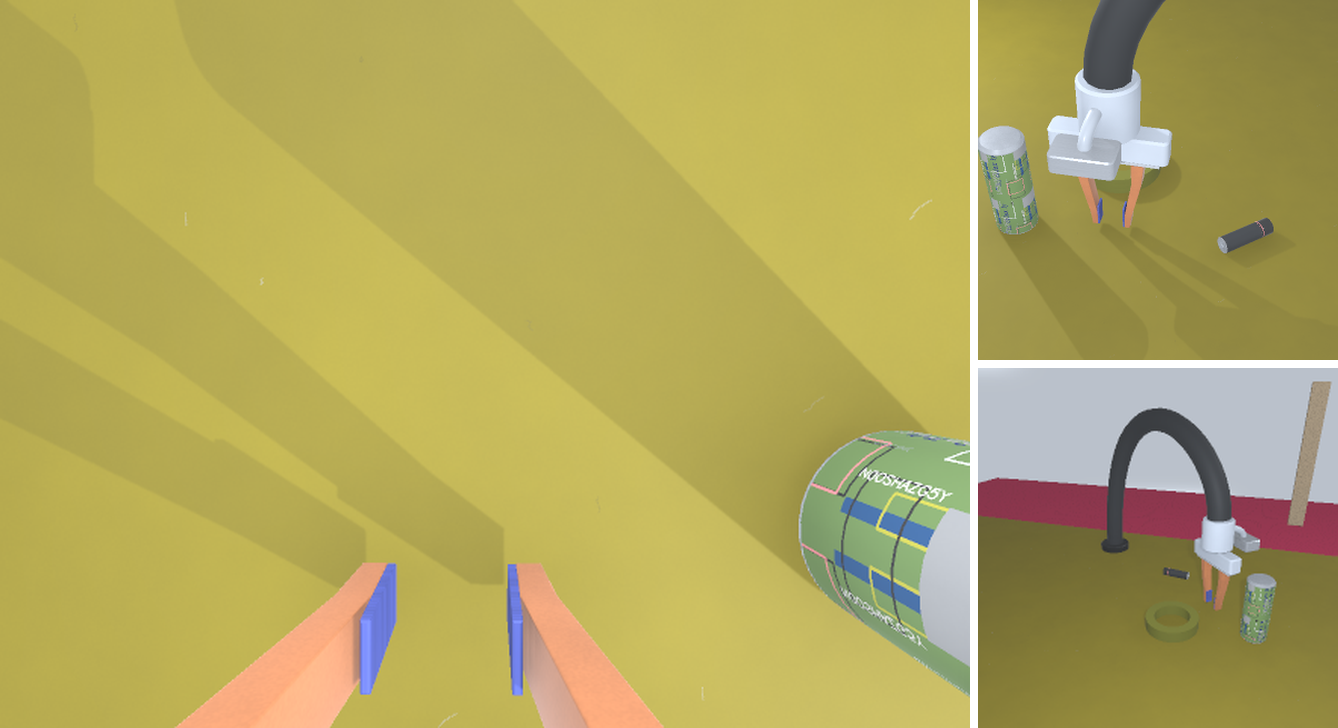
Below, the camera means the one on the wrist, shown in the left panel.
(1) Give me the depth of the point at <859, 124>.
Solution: 14.6 cm
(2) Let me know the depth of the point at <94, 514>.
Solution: 14.6 cm
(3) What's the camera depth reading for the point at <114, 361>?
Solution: 14.5 cm
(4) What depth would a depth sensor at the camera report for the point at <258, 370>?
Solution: 14.6 cm
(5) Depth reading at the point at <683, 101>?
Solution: 14.6 cm
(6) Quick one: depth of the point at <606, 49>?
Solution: 14.5 cm
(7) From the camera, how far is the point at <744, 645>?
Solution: 14.8 cm
